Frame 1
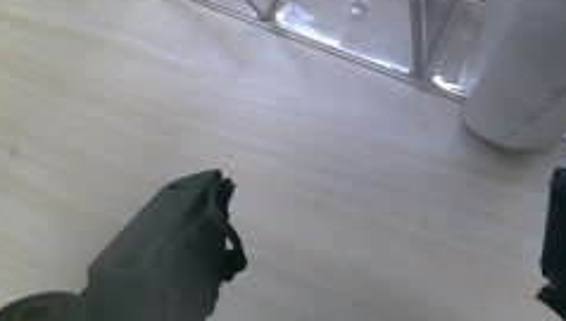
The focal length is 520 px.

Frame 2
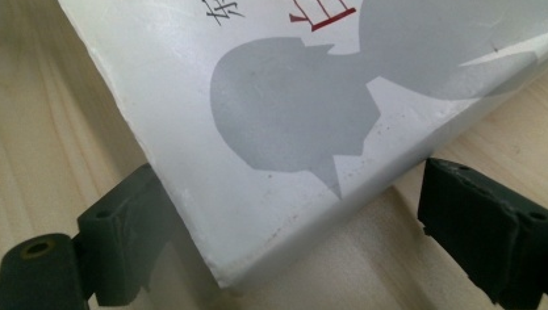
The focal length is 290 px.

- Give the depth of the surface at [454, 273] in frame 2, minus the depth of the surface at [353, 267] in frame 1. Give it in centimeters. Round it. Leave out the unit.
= -14
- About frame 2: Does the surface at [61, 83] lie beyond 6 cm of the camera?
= yes
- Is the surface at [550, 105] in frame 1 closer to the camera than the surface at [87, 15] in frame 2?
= no
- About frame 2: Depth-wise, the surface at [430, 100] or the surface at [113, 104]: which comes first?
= surface at [430, 100]
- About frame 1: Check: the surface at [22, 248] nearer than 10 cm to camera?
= no
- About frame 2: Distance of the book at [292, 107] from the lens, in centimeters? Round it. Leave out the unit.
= 7
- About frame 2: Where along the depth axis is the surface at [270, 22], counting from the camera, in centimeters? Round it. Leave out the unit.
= 9
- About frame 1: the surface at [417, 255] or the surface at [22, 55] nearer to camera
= surface at [417, 255]
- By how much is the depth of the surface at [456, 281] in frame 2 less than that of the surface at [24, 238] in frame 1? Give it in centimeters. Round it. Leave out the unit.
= 20
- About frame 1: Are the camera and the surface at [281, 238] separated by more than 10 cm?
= yes
